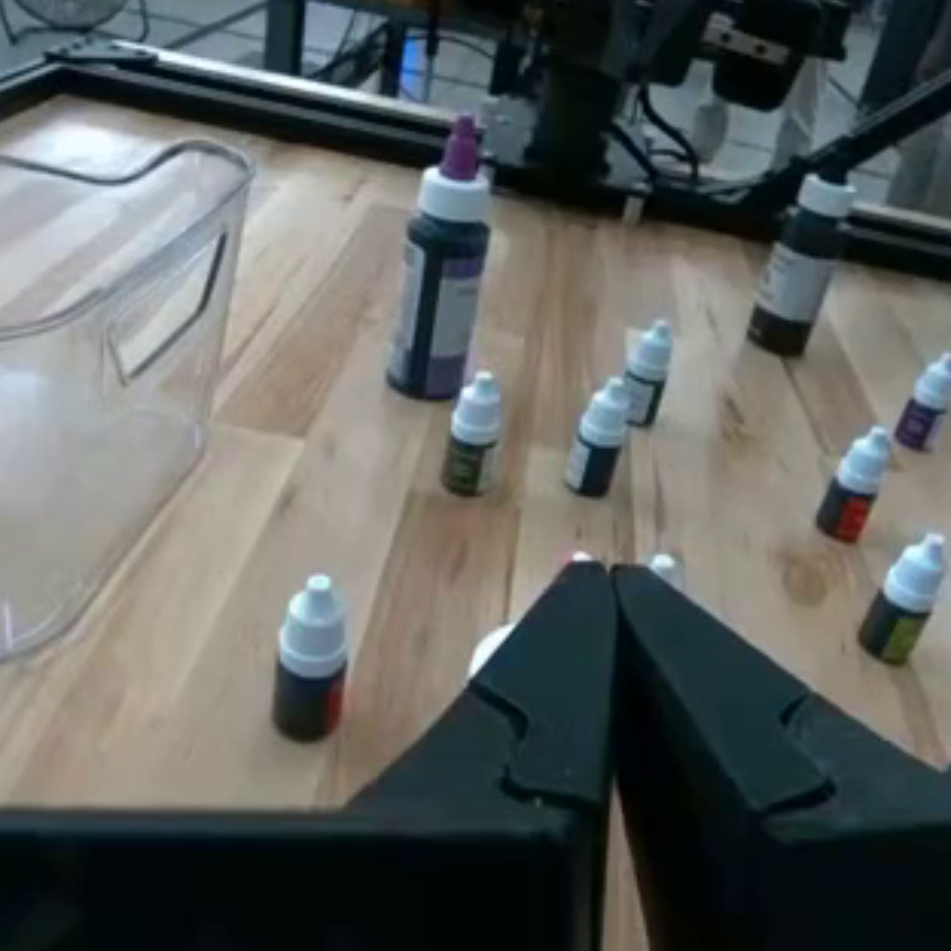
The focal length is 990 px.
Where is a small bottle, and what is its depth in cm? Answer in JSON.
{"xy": [900, 608], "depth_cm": 33.1}
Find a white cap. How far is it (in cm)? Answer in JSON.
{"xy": [318, 614], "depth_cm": 25.0}
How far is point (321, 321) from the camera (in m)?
0.475
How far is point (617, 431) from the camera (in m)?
0.383
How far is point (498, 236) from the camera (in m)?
0.625
